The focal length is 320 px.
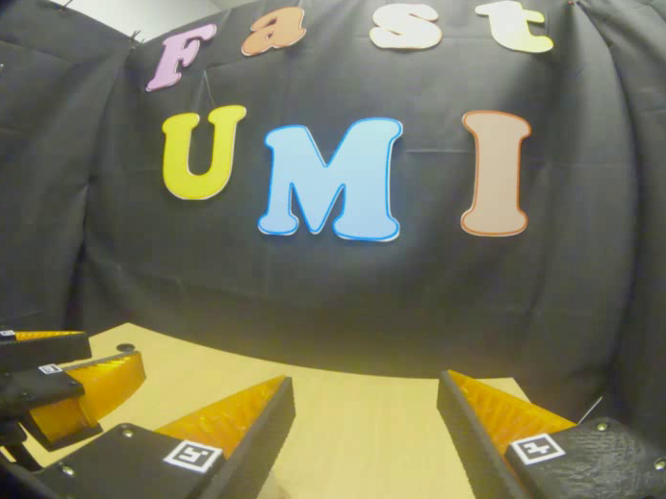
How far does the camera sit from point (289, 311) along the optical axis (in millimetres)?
767

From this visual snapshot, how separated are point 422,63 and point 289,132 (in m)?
0.37

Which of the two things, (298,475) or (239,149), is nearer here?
(298,475)

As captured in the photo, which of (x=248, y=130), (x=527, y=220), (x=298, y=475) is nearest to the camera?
(x=298, y=475)

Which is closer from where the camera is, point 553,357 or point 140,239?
point 553,357

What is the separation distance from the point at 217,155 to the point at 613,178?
989 millimetres

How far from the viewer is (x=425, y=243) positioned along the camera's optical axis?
0.63 metres

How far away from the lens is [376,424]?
526mm

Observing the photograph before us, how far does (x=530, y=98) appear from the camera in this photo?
0.51 m

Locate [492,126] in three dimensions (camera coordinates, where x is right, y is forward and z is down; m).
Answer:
(0.325, 0.542, -0.292)

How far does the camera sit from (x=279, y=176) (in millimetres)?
730

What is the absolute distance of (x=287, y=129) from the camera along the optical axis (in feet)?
2.33

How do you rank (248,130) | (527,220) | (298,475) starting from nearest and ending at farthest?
(298,475) → (527,220) → (248,130)

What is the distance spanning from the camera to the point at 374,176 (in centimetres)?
65.0

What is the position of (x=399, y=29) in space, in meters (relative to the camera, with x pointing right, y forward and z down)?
(0.152, 0.588, -0.631)

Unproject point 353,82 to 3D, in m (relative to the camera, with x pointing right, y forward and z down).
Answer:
(0.041, 0.643, -0.449)

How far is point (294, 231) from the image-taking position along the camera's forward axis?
2.407 ft

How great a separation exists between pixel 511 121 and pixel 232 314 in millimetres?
882

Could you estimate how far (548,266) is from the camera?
551mm

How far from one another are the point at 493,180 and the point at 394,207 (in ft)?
0.72

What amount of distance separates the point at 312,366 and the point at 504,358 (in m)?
0.49

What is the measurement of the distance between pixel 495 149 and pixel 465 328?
446 mm

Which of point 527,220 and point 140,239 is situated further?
point 140,239
